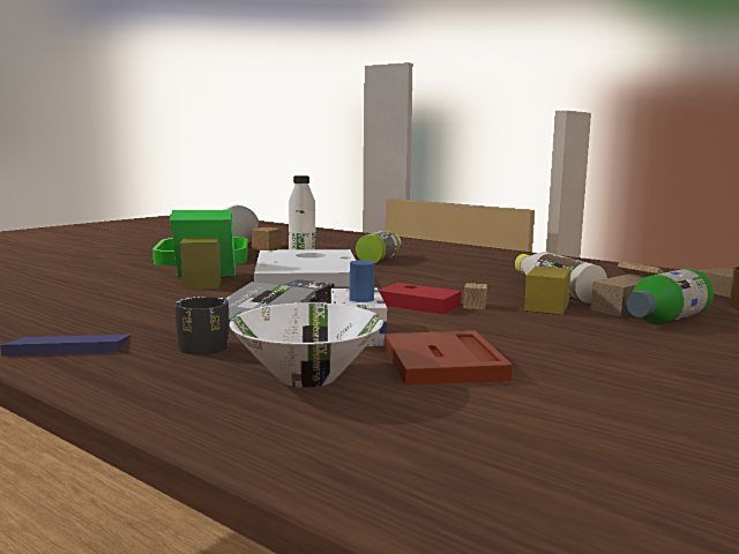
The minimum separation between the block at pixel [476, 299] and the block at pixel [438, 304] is 0.005 m.
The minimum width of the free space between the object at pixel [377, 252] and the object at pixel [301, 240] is 0.087 m.
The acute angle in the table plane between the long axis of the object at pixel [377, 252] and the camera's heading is 26°.
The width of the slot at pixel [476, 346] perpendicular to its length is 0.019 m.
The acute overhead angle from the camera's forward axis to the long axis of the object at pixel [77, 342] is 82°.
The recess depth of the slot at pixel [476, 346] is 0.003 m.
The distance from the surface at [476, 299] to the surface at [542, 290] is 0.084 m.
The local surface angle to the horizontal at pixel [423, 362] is 1°.
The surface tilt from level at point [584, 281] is 90°.
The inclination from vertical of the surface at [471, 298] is 0°.
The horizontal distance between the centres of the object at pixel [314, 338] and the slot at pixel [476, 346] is 0.170 m.
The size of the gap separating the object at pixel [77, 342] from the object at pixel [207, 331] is 0.059 m.
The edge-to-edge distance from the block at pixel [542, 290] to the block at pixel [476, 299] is 0.050 m.
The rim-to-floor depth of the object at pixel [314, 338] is 0.047 m.
